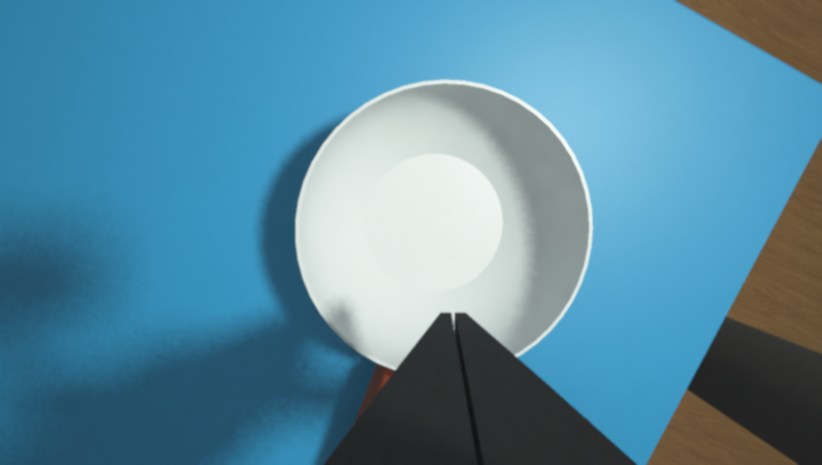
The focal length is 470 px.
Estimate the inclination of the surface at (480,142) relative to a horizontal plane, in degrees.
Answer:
41
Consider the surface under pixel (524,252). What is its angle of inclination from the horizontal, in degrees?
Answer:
43
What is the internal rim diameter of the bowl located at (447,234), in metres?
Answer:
0.118
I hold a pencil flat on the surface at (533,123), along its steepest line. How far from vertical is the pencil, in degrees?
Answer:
5
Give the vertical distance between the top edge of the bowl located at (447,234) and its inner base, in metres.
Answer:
0.043
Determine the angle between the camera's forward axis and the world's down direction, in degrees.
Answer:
8
